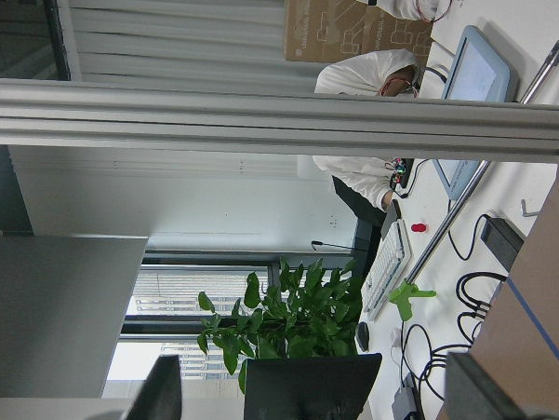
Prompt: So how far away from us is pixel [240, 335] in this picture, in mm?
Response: It's 3012 millimetres away.

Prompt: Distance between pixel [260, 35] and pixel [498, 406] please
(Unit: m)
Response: My estimate is 3.385 metres.

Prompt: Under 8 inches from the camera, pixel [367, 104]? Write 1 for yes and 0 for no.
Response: 0

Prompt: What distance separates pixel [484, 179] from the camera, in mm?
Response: 842 millimetres from the camera.

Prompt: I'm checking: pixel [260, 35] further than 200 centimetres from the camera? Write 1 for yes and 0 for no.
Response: 1

